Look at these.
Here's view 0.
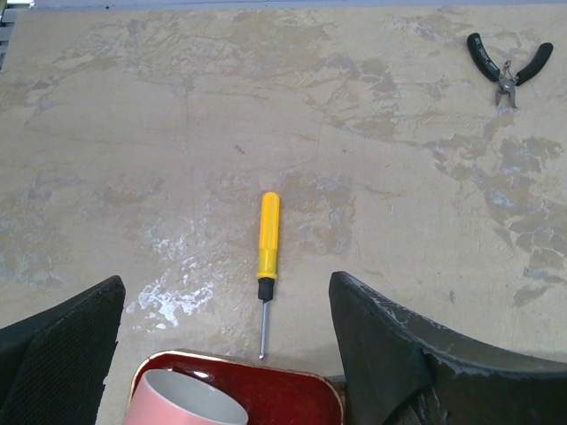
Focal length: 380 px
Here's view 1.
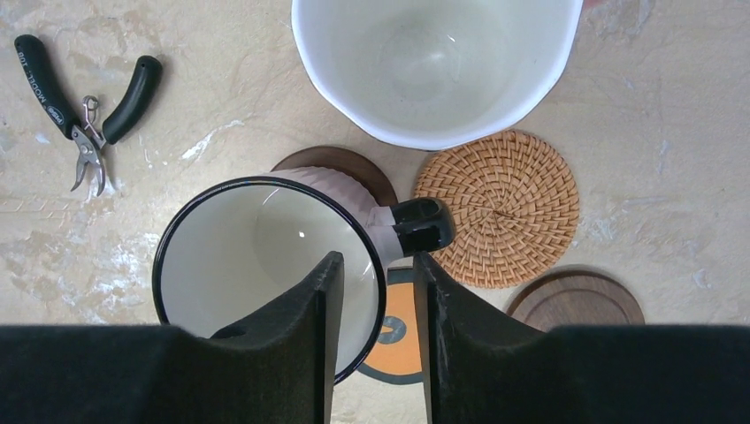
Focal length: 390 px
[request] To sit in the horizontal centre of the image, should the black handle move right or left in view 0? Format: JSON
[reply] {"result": "left"}
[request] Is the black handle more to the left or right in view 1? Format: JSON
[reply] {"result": "left"}
